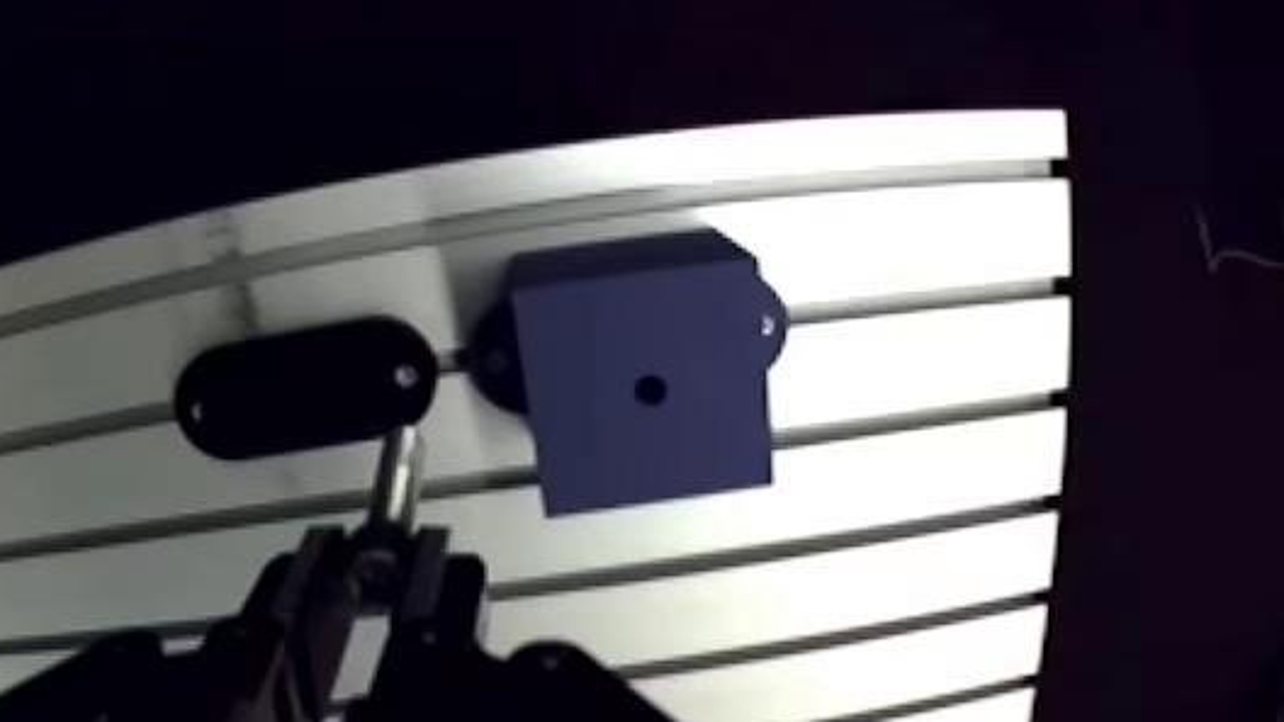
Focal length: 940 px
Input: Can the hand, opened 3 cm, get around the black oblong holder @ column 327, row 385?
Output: No.
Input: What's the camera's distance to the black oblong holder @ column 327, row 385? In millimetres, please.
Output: 338 mm.
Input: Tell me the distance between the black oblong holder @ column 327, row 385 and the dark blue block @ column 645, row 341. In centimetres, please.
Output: 12.8 cm.
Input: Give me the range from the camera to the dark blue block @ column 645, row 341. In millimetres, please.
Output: 275 mm.
